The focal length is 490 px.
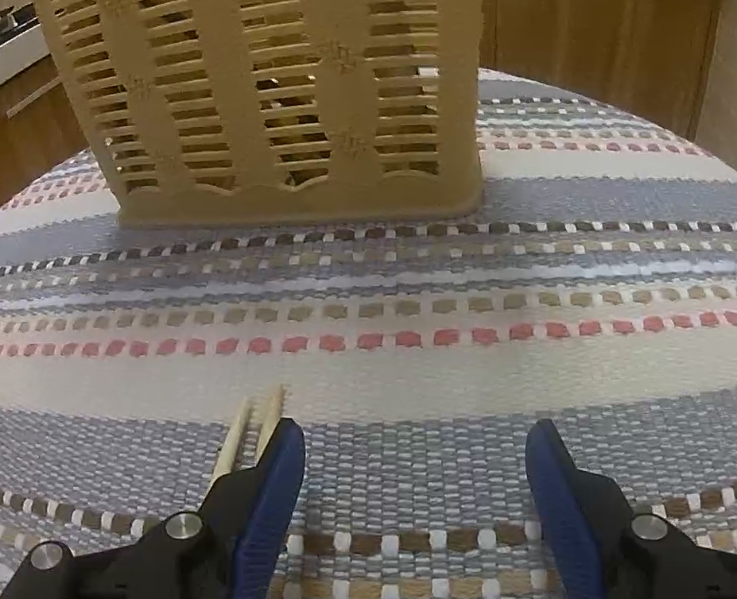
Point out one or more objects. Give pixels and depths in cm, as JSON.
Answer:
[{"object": "tan slotted plastic utensil basket", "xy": [279, 60], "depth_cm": 16.2}, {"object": "striped woven cloth", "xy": [581, 291], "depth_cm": 17.2}]

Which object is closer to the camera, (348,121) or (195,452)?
(195,452)

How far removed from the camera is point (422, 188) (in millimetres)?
202

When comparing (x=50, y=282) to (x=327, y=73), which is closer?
(x=327, y=73)

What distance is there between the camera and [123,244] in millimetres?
228

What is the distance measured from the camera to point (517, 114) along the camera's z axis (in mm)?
272

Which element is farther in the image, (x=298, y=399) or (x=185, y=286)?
(x=185, y=286)

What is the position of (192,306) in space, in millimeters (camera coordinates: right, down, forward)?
(-72, 2, 191)

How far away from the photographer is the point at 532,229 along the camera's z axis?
19.9 centimetres

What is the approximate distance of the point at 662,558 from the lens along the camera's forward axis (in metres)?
0.061

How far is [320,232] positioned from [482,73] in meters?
0.200

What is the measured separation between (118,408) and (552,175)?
0.218 meters

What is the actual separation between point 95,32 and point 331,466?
0.618ft

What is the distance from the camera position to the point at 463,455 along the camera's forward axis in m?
0.136

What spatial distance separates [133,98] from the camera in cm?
17.9

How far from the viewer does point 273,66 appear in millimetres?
164

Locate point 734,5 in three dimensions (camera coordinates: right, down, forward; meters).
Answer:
(0.705, -0.607, 0.639)

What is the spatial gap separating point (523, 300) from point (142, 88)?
0.175m
